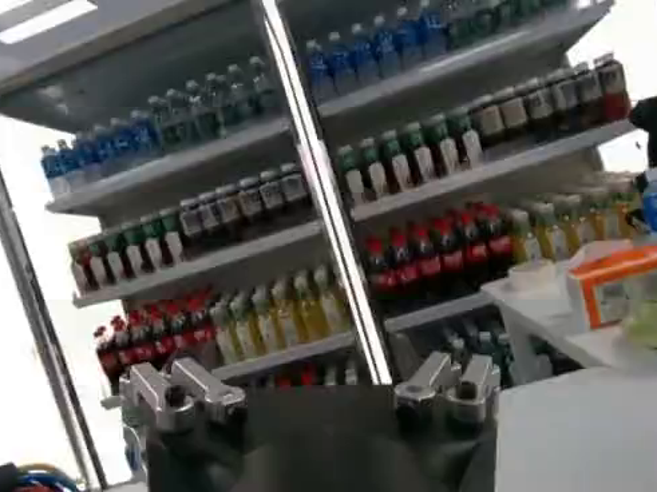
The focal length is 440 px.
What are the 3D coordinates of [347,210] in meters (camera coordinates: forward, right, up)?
(1.276, 0.051, 0.100)

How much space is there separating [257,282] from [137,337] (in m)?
0.488

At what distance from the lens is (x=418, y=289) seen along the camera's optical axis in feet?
4.632

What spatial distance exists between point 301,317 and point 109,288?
26.12 inches

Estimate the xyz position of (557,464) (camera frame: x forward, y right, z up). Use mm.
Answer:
(456, 230, -220)

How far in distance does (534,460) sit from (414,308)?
907 millimetres

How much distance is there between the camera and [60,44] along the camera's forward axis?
128.8cm

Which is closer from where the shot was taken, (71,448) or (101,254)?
(101,254)

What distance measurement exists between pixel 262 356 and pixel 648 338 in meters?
1.036

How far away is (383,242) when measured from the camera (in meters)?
1.429

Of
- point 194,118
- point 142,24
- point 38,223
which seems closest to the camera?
point 142,24

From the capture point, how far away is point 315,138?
49.11 inches

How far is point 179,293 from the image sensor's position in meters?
1.730

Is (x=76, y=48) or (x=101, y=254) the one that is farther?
(x=101, y=254)

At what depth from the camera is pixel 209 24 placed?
1.353m

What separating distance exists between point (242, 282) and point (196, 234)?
34.2 centimetres

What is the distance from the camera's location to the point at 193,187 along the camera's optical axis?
170.2 centimetres

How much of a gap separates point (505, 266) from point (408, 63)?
27.51 inches

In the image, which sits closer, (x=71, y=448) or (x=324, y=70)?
(x=324, y=70)

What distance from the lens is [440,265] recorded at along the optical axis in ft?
4.518

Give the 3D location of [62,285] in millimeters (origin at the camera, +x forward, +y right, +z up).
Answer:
(2095, -1322, -195)

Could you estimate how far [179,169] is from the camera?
1.461 meters

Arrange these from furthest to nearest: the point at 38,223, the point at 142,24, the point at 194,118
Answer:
the point at 38,223 > the point at 194,118 > the point at 142,24
